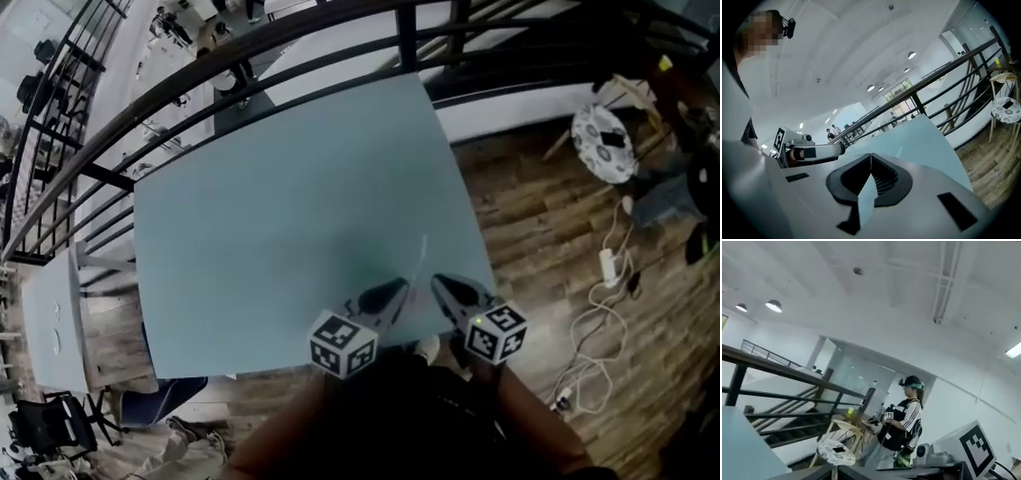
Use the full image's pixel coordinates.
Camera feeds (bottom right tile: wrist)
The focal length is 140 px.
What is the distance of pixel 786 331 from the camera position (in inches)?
188.45

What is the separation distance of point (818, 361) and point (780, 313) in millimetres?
2631

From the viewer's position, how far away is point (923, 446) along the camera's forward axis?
190 millimetres

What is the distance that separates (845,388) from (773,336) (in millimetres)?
4912

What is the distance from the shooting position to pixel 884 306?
13.004ft

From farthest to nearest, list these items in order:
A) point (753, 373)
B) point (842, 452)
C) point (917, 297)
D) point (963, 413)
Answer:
point (753, 373) → point (917, 297) → point (963, 413) → point (842, 452)

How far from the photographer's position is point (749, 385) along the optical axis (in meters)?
1.712

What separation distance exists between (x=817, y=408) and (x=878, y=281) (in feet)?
12.412

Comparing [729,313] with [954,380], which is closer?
[954,380]

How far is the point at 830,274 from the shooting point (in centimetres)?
361.8

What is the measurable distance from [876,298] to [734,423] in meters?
4.274

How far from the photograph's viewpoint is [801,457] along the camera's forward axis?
46.87 inches

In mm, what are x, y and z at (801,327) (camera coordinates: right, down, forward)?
(-2419, -1285, 4626)

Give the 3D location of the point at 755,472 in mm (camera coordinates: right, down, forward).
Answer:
(-323, 310, 219)

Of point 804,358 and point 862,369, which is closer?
point 804,358

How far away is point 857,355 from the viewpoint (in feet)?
16.808

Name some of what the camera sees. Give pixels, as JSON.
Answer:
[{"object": "person", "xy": [906, 417]}]

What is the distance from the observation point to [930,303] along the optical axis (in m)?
3.341
